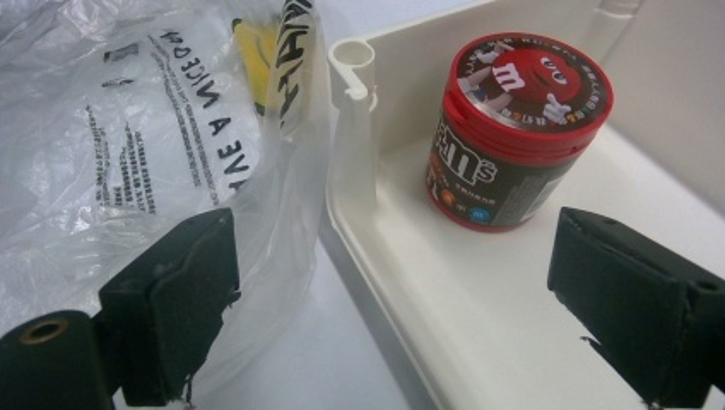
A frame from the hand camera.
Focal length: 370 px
Where in the image can you see a red candy tub? Answer "n/a" if you can't see it.

x=517, y=130

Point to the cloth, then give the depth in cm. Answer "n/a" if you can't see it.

n/a

